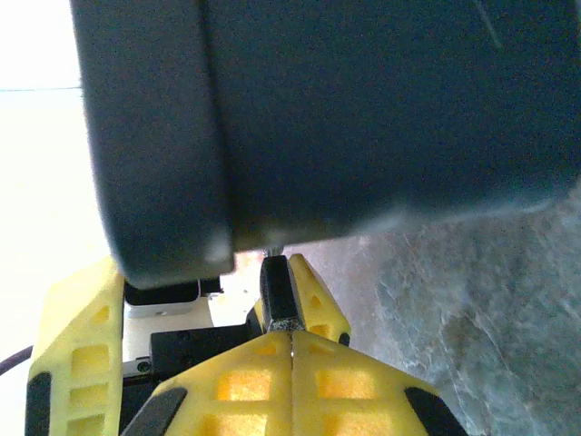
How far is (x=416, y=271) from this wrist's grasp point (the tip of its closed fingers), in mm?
49

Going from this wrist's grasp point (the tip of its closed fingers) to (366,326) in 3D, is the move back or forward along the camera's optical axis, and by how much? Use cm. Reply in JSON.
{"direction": "forward", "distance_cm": 7.3}

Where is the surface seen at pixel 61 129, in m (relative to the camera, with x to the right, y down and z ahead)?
(-0.487, -0.179, 0.735)

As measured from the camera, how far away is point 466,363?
0.315ft

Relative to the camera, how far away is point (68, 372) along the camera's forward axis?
0.105 metres

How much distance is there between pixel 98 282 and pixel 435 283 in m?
0.103

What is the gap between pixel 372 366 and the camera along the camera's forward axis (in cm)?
7.1

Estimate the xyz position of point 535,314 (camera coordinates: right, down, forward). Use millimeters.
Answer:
(49, 20, 72)

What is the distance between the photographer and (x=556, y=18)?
60 millimetres

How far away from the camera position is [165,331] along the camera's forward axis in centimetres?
18.5

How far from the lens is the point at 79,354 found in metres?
0.108

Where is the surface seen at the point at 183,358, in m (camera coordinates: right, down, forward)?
(-0.055, 0.071, 0.175)

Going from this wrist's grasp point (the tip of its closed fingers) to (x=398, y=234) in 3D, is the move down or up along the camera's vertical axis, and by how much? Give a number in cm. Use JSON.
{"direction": "up", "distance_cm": 2.8}

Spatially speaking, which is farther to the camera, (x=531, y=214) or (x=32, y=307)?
(x=32, y=307)

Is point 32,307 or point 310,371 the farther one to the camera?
point 32,307

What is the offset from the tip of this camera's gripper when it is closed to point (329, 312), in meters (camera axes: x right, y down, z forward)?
(0.014, 0.003, 0.048)

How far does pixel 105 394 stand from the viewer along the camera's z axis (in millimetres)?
113

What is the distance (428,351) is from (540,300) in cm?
5.2

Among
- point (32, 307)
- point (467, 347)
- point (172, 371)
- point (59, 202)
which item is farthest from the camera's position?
point (59, 202)

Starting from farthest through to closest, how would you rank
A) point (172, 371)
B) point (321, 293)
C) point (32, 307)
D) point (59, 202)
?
point (59, 202)
point (32, 307)
point (172, 371)
point (321, 293)

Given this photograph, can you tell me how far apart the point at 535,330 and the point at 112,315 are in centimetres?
11.2

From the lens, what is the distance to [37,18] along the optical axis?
578 millimetres

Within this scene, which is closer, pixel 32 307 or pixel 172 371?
pixel 172 371

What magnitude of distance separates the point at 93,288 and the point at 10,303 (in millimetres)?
733

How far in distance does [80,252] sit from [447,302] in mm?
753

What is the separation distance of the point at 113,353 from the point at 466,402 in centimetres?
10.6

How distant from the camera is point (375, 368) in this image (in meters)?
0.071
